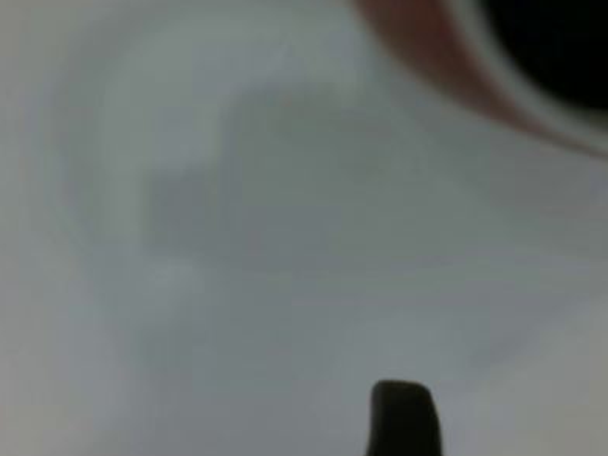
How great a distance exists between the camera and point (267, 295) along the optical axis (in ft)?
0.833

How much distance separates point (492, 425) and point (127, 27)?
0.151 metres

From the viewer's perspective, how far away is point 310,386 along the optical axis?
265 mm

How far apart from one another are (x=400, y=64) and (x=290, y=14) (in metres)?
0.029

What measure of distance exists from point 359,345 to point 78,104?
100 mm

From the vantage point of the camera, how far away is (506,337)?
26.6 cm

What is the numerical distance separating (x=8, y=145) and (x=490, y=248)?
12.8cm

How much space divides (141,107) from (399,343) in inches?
3.78

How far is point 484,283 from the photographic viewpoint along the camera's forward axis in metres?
0.259

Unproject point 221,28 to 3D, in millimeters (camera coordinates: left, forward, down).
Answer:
(20, 227, -48)

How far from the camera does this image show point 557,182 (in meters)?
0.251

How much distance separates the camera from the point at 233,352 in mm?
259

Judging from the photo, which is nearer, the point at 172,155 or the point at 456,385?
the point at 172,155

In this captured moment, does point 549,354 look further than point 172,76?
Yes

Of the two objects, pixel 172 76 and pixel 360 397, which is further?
pixel 360 397

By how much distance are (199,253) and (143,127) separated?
0.037 m

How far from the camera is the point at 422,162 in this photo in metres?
0.245

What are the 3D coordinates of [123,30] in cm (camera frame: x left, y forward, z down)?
(4.3, 22.5, -4.8)

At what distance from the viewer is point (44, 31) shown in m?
0.223

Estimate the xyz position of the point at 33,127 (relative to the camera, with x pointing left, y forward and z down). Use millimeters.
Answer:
(67, 231, -25)

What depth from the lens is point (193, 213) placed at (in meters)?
0.243
